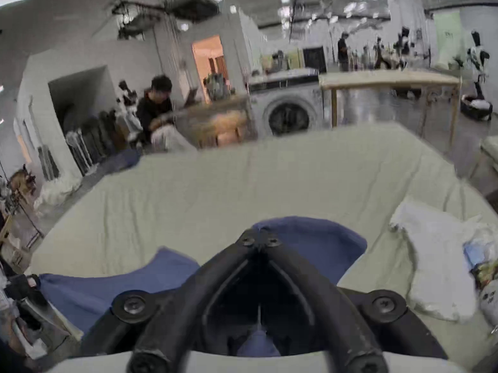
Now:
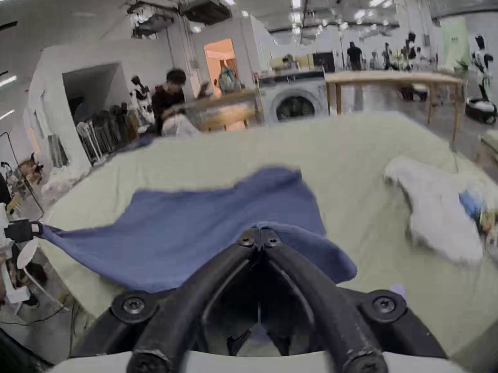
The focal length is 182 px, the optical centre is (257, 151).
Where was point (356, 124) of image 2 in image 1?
[356, 142]
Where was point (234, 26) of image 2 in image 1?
[222, 23]
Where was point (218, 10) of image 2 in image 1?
[206, 6]
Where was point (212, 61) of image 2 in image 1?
[201, 59]
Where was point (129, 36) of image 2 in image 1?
[115, 37]
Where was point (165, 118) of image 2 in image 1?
[153, 130]
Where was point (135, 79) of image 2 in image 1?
[122, 83]
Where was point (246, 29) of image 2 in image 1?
[234, 25]
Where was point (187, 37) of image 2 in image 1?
[174, 36]
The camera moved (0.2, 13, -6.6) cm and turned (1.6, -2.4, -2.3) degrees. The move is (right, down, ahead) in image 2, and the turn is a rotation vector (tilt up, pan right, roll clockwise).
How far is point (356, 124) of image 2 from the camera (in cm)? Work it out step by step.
In image 1: (356, 142)
Lens distortion: too large to triangulate
Depth by eye ≈ 82.3 cm
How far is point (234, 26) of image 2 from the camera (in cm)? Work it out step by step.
In image 1: (222, 23)
Lens distortion: too large to triangulate
Depth by eye ≈ 538.6 cm
